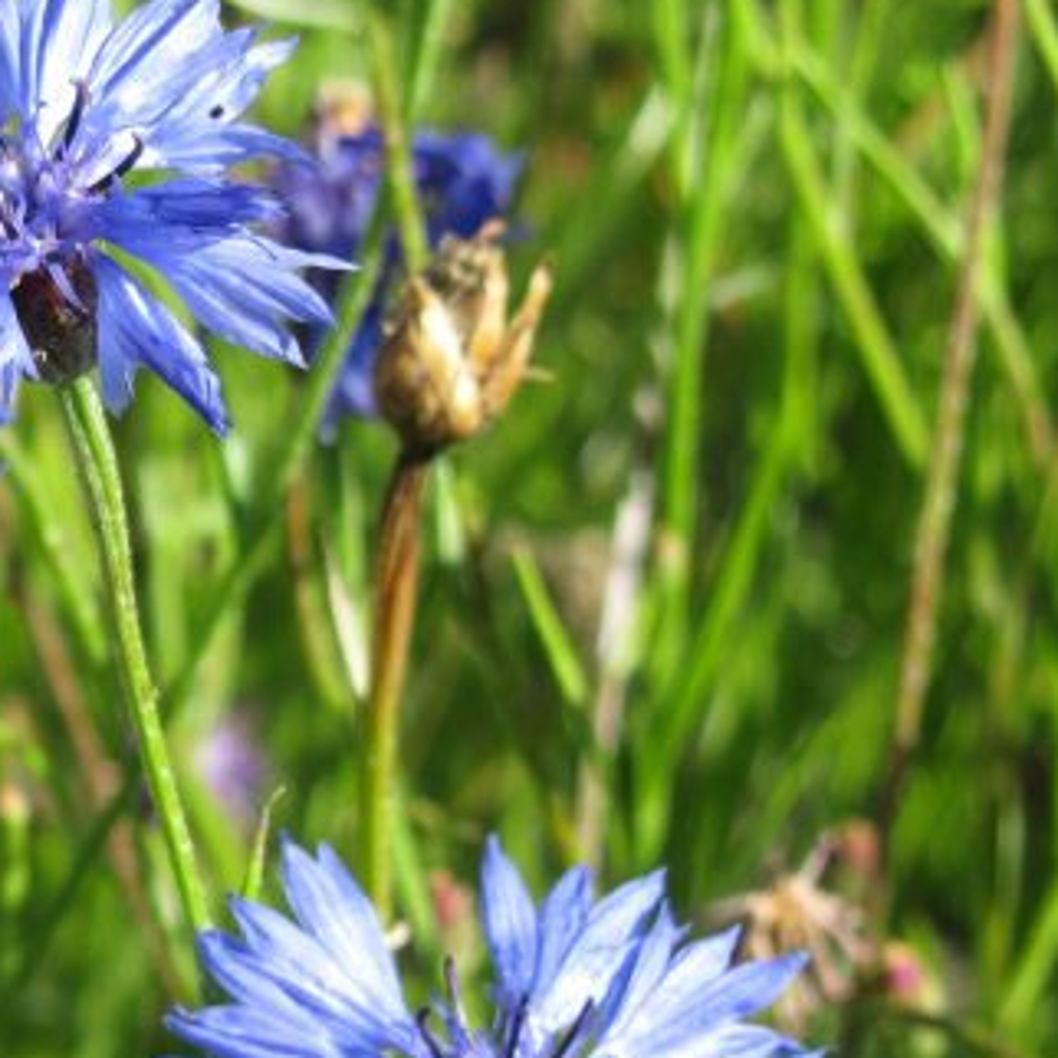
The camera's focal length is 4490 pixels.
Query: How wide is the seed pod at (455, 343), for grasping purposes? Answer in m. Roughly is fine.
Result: Maybe 0.01 metres.
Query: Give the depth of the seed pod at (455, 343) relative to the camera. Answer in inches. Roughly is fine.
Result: I'd say 12 inches.
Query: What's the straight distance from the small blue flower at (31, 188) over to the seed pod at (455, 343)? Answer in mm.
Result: roughly 35 millimetres
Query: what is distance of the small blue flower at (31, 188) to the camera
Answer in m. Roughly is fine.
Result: It's 0.28 metres away.
